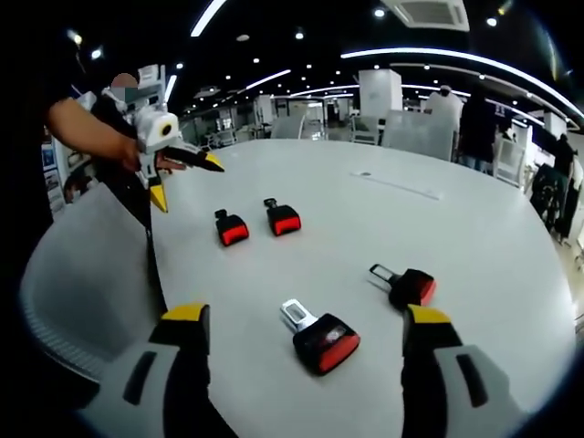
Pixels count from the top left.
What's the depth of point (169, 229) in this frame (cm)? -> About 38.4 centimeters.
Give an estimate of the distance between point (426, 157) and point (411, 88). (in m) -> About 6.207 meters.
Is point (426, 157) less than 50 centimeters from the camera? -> Nope.
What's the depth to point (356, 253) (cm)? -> About 27.6 centimeters.
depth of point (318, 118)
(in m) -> About 5.680 meters.
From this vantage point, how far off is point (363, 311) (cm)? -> About 19.0 centimeters.
